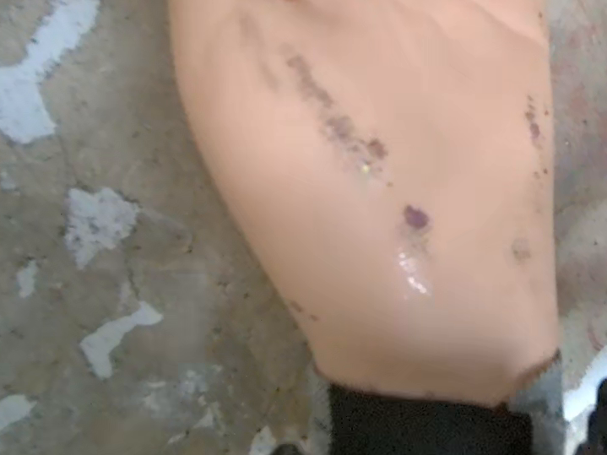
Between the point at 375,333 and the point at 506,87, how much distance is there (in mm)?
55

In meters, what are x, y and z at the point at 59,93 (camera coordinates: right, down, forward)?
(-0.049, -0.027, 0.133)

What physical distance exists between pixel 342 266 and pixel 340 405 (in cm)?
2.5

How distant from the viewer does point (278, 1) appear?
101 millimetres

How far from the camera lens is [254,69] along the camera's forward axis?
0.314 feet

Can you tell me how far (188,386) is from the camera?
140mm

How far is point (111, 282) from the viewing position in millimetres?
136

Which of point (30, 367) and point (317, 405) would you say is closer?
point (317, 405)

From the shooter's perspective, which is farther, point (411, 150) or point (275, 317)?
point (275, 317)

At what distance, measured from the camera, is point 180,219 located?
138 mm

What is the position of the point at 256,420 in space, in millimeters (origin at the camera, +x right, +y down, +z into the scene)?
(-9, 41, 143)

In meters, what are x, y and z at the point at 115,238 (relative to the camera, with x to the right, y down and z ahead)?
(-0.038, 0.001, 0.136)

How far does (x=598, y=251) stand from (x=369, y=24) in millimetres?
103

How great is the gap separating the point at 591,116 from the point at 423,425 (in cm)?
10.8

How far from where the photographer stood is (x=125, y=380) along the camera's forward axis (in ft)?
0.451

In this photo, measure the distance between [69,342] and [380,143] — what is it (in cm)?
7.8

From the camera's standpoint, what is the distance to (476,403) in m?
0.101

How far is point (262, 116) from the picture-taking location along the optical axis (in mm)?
96

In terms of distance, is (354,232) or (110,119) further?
(110,119)

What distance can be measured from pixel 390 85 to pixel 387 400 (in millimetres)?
53

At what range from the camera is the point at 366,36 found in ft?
0.343
